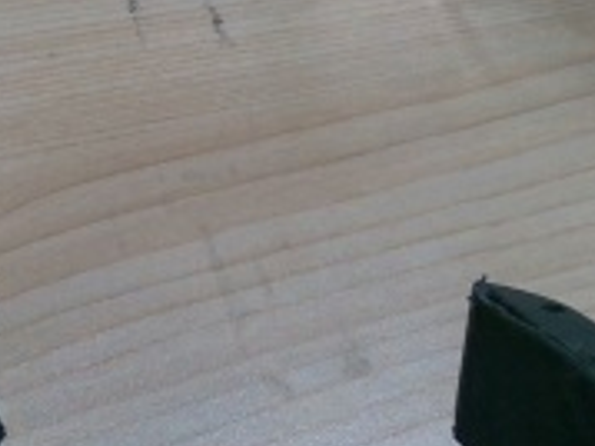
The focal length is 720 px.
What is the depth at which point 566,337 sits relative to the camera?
9.0 cm

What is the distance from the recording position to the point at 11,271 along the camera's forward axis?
0.514 ft

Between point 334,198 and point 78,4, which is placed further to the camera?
point 78,4

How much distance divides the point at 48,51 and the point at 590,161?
0.474ft

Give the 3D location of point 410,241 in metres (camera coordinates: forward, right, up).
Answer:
(0.179, 0.025, -0.005)

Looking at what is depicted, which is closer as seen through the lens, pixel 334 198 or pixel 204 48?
pixel 334 198

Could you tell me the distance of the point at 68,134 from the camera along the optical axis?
181mm

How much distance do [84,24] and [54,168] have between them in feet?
0.168

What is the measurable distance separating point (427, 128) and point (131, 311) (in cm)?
9.2

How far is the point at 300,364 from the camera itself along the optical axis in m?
0.156

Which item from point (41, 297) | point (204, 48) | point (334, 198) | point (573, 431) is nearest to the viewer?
point (573, 431)

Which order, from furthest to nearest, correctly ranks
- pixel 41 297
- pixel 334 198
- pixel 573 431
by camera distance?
pixel 334 198 > pixel 41 297 > pixel 573 431

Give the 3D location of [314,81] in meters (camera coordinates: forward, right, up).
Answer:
(0.203, 0.003, 0.038)

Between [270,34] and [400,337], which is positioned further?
[270,34]

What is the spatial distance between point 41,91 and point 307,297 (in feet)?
0.296

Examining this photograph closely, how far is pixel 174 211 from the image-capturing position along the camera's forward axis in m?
0.173

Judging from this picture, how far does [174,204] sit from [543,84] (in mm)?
107

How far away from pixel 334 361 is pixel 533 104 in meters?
0.095

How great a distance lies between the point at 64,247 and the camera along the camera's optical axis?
16.2cm

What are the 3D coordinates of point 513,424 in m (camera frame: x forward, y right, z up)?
(0.095, 0.026, -0.025)

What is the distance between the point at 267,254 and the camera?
0.170 metres

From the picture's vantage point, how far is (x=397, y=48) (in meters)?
0.214

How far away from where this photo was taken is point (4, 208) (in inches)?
6.53
